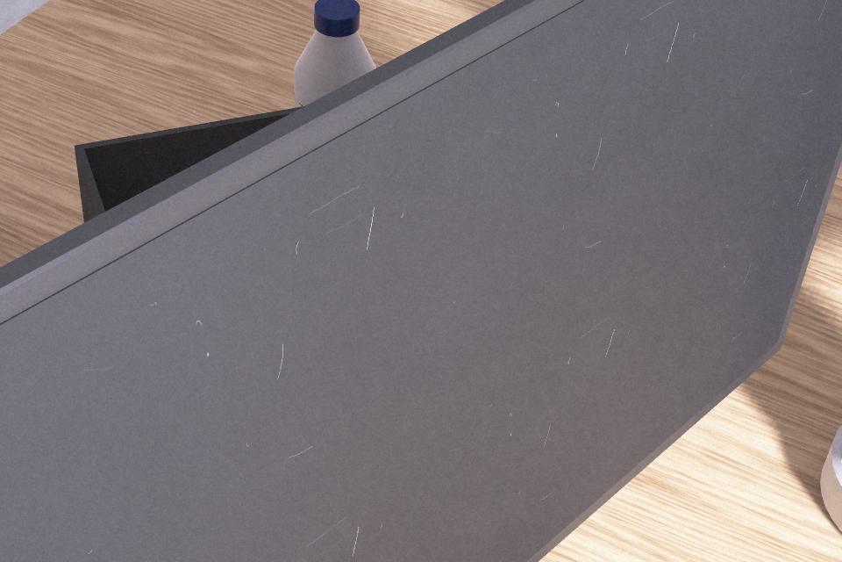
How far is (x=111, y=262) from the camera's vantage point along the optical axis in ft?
1.147

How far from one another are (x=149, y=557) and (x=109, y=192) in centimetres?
51.4

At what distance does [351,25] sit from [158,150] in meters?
0.150

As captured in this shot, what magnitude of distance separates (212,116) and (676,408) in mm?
522

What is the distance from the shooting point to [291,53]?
3.890 feet

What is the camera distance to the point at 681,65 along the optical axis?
52.7 centimetres

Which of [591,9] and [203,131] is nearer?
[591,9]

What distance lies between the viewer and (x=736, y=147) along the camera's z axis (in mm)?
606

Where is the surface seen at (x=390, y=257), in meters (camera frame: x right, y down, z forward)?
(-0.009, -0.007, 0.445)

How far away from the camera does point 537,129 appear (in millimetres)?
472

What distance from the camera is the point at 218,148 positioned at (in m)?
0.920

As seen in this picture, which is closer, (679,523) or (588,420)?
(588,420)

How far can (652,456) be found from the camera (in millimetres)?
737

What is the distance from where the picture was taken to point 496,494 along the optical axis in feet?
1.993

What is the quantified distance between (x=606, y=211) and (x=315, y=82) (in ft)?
1.462

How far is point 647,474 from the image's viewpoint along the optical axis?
875 millimetres

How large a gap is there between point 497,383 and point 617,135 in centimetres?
10.5

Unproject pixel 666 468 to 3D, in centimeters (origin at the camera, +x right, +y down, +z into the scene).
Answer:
(15.0, 11.4, 88.0)

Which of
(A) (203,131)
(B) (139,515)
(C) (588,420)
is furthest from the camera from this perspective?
(A) (203,131)

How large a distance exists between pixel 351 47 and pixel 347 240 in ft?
1.788

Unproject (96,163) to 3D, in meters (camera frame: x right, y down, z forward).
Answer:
(-0.201, -0.073, 0.894)

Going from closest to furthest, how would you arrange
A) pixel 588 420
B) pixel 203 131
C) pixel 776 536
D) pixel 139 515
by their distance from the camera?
pixel 139 515 → pixel 588 420 → pixel 776 536 → pixel 203 131
